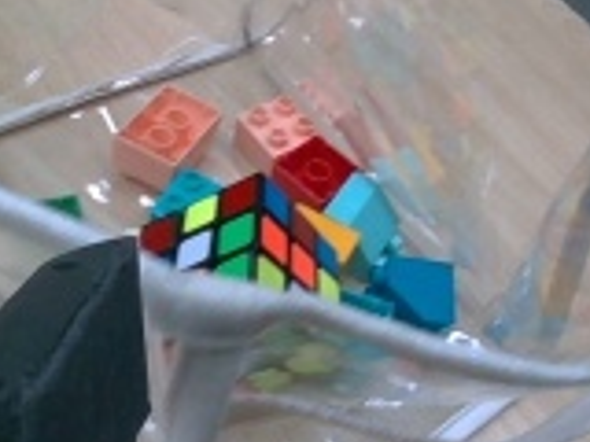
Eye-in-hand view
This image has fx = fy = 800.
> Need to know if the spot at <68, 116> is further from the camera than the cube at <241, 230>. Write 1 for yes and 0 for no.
1
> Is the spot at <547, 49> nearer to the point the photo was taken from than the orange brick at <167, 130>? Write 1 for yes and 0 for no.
0
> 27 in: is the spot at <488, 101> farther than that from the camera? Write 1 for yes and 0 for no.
0
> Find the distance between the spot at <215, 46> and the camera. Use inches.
about 17.7 in
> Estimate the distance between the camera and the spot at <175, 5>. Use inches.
about 18.4 in
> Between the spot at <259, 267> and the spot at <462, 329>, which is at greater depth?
the spot at <462, 329>
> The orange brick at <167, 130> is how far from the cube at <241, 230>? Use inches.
about 4.4 in
